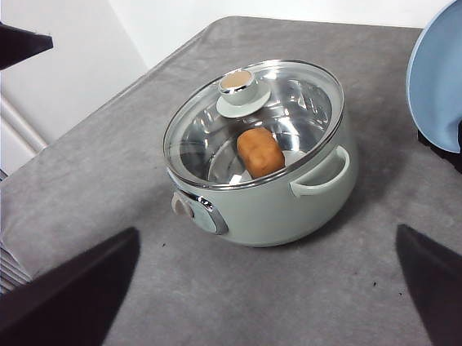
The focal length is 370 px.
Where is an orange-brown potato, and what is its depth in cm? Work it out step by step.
Position in the image: (259, 152)
Edges: (242, 160), (277, 143)
Size in the image = √((277 - 242)² + (160 - 143)²) = 39 px
Actual size ≈ 5.2 cm
Distance = focal length · actual size / size in the image = 370 · 5.2 / 39 = 49.3 cm
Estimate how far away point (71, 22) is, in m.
1.381
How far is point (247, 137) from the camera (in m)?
0.504
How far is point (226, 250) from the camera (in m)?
0.501
